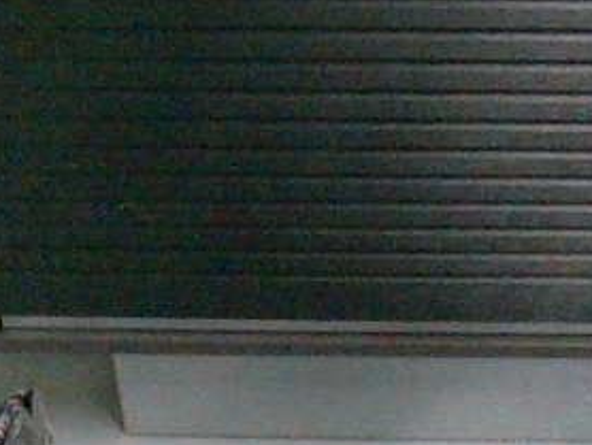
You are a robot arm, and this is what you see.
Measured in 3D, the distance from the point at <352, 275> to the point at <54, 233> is 232 mm.
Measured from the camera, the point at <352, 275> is 667 mm away.
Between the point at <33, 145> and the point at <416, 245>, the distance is 294 mm.
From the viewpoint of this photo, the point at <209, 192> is 636 mm away.
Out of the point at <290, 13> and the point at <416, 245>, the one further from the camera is the point at <416, 245>.
